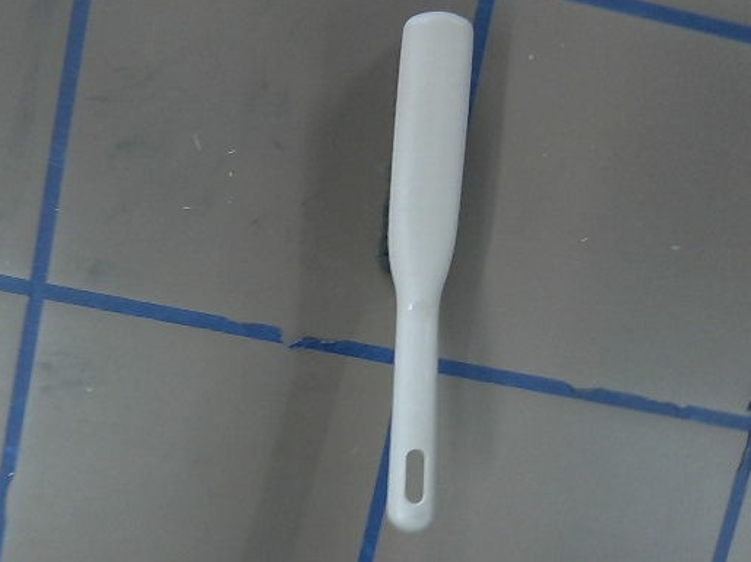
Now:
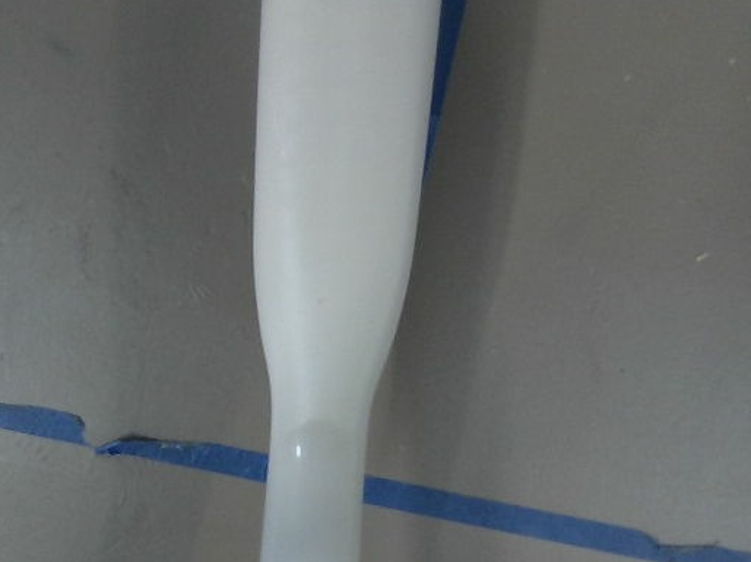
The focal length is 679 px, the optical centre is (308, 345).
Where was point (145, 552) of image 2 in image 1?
[311, 400]
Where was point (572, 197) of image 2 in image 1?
[521, 214]
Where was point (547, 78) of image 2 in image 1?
[507, 159]
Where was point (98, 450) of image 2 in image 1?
[288, 345]
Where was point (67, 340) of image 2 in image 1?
[276, 288]
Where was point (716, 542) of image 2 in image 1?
[601, 386]
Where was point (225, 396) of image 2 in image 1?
[354, 315]
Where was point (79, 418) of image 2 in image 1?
[280, 329]
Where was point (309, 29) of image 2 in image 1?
[414, 145]
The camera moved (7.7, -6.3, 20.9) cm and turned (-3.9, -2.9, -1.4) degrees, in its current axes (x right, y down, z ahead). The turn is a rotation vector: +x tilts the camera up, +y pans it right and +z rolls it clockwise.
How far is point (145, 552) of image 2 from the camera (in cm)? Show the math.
In image 1: (311, 400)
Lens distortion: small
Without the rotation = (311, 400) rotated by (3.9, 2.9, 1.4) degrees = (345, 354)
Parallax in x = 345 - 145 = 200 px
Pixels from centre = 345 - 308 = 37 px
Depth = (focal length × move right - pixels from centre × move ahead) / parallax = (679 × 7.7 - 37 × 20.9) / 200 = (5228.3 - 773.3) / 200 = 4455 / 200 = 22.3 cm
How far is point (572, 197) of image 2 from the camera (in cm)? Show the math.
In image 1: (521, 214)
Lens distortion: small
Without the rotation = (521, 214) rotated by (3.9, 2.9, 1.4) degrees = (567, 168)
Parallax in y = 168 - 197 = -29 px
Pixels from centre = 168 - 345 = -177 px
Depth = (focal length × move down - pixels from centre × move ahead) / parallax = (679 × (-6.3) - (-177) × 20.9) / (-29) = (-4277.7 - (-3699.3)) / (-29) = -578.4 / (-29) = 19.9 cm
